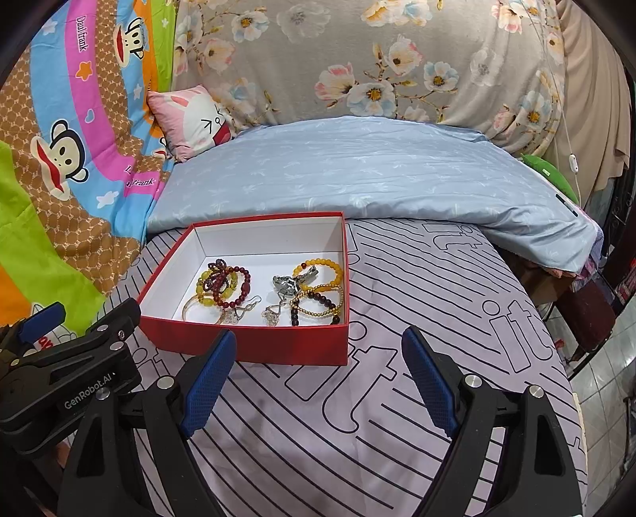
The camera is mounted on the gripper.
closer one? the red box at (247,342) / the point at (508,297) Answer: red box at (247,342)
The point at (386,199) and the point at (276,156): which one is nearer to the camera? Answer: point at (386,199)
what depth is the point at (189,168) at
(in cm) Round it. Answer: 67
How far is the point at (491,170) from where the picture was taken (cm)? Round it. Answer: 58
